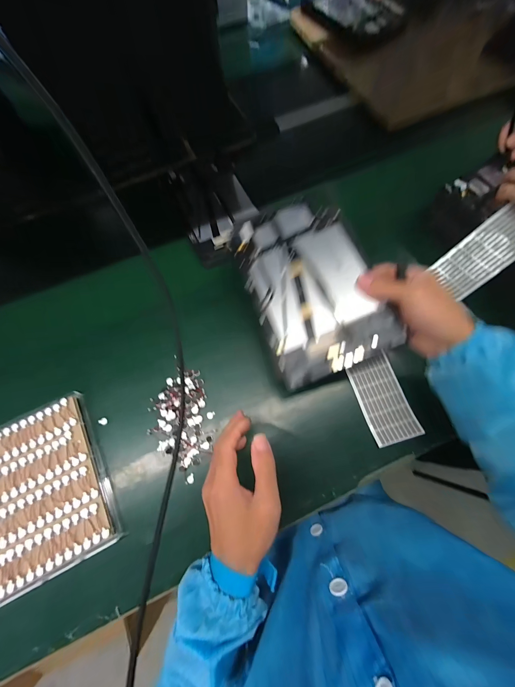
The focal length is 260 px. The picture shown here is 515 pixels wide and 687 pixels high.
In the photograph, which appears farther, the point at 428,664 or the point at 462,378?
the point at 462,378

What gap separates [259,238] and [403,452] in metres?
0.366

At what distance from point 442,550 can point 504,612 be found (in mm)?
83

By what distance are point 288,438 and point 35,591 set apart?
1.247 ft

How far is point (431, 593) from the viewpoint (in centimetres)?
23.0

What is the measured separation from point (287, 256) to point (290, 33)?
825mm

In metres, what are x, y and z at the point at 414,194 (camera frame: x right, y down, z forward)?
(0.364, -0.348, 0.598)

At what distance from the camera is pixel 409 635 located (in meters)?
0.203

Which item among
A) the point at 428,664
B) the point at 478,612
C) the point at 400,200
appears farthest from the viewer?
the point at 400,200

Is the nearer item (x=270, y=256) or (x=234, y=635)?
(x=234, y=635)

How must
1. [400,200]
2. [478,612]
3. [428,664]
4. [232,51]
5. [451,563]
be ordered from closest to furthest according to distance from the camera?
1. [428,664]
2. [478,612]
3. [451,563]
4. [400,200]
5. [232,51]

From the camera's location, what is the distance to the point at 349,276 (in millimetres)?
320

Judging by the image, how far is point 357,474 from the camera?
35.8 centimetres

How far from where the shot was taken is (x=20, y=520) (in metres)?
0.334

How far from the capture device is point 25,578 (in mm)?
316

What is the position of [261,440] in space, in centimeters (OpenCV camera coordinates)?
(0.5, 10.3, 27.2)

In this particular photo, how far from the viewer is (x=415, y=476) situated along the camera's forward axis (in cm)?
101.3

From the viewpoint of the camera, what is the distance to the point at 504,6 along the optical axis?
2.356ft

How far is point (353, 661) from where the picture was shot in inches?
7.95

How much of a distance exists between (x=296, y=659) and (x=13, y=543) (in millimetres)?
361

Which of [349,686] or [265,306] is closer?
[349,686]

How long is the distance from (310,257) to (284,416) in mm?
233

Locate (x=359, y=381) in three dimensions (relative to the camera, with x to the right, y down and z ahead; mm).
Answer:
(159, 59, 400)
